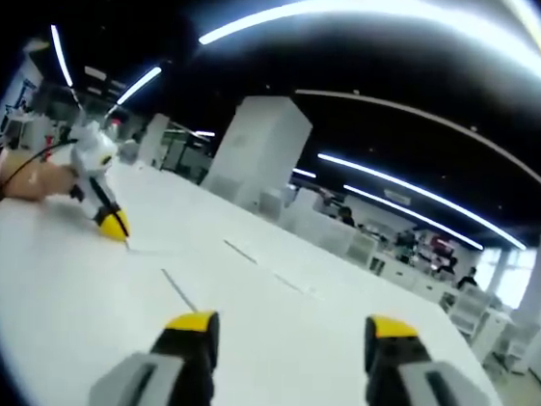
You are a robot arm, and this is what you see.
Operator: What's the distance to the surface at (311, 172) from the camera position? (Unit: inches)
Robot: 159.8 inches
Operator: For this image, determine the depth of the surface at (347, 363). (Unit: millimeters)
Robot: 176 millimeters
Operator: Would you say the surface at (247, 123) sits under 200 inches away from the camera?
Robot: yes
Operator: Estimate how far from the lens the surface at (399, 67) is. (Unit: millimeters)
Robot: 1568 millimeters
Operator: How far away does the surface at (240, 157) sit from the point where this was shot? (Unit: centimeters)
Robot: 312.0 centimeters
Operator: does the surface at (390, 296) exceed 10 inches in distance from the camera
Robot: yes
